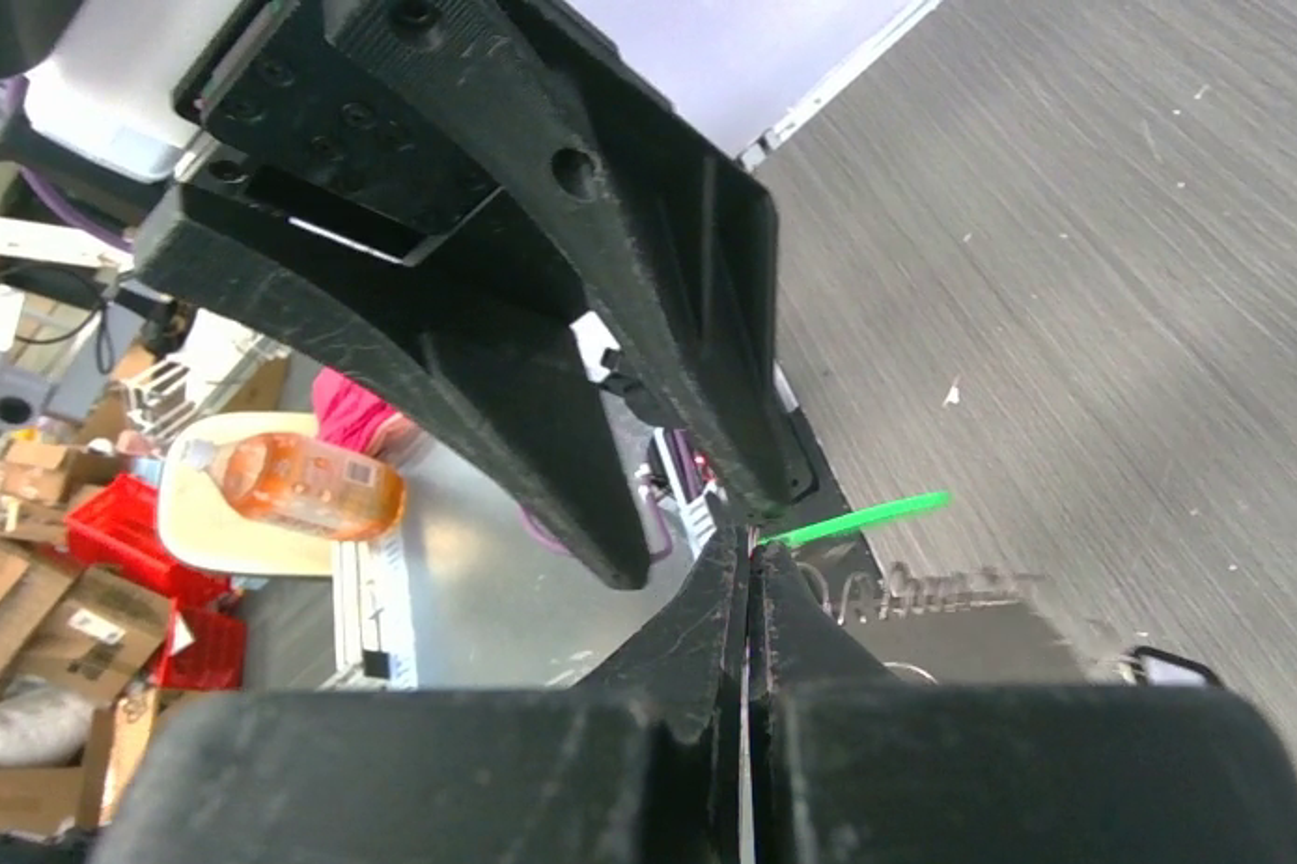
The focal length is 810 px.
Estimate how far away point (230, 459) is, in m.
0.78
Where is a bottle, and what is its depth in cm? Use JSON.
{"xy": [306, 486], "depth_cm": 78.3}
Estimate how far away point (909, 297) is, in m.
0.58
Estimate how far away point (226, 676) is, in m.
2.54
